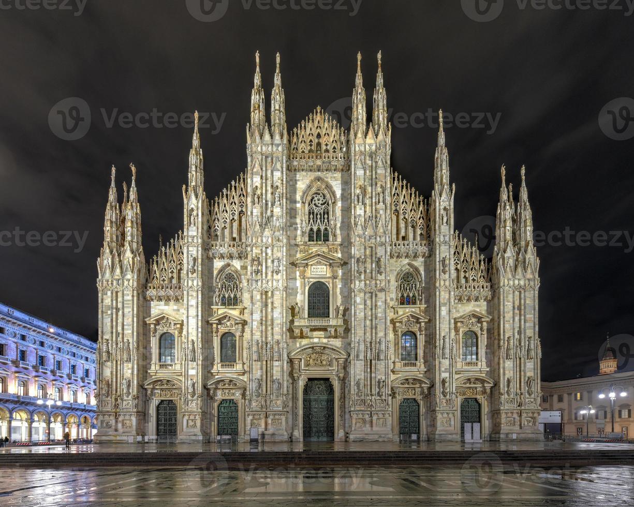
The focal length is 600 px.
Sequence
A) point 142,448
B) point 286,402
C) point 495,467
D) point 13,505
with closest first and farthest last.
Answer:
point 13,505 → point 495,467 → point 142,448 → point 286,402

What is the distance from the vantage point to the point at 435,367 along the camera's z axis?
44.1m

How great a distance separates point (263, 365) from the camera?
43875 mm

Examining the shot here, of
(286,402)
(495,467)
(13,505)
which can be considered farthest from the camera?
(286,402)

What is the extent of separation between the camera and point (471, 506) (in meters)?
15.5

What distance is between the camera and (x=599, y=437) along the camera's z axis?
65.6m

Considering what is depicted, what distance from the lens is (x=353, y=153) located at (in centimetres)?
4612

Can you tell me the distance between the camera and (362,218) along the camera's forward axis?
148ft

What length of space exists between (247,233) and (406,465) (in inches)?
937

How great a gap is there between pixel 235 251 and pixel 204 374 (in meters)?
9.53

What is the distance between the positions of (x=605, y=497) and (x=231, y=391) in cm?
3159

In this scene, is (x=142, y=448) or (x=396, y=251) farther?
(x=396, y=251)

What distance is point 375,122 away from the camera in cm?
4678

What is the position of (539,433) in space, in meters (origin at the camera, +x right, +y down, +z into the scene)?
(16.02, 12.98, 43.41)

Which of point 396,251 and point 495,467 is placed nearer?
point 495,467

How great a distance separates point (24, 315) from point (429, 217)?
44356mm

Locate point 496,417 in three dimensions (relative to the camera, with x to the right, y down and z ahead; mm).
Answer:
(13096, 11980, 44000)

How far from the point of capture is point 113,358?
43.8 meters

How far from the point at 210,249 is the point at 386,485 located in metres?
29.5

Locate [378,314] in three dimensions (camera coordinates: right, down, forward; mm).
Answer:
(4533, 4514, 44281)

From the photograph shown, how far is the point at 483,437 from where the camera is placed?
44.2 meters

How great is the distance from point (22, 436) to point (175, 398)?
26.7 m
